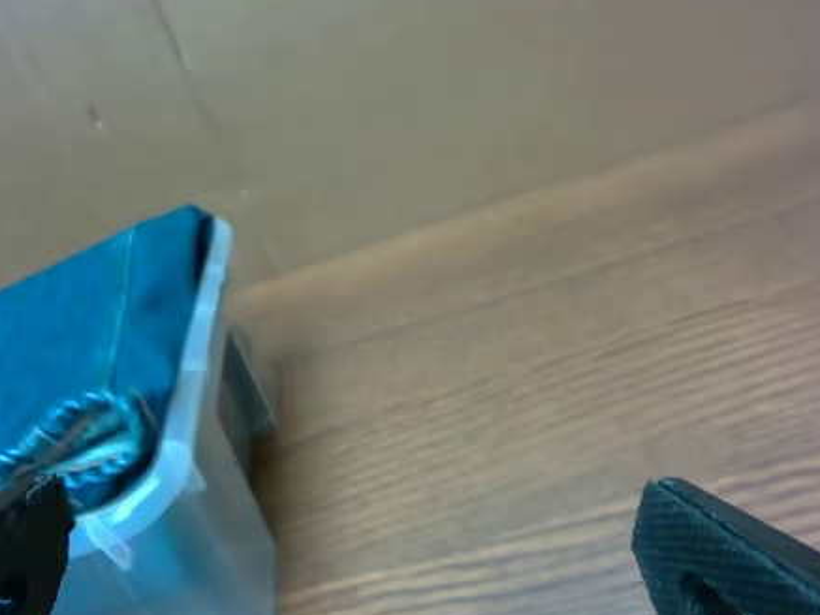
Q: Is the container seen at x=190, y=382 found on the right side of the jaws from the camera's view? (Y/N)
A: N.
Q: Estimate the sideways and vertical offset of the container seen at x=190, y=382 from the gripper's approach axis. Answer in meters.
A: Left 0.07 meters, down 0.09 meters.
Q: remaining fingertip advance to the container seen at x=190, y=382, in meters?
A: 0.16 meters.
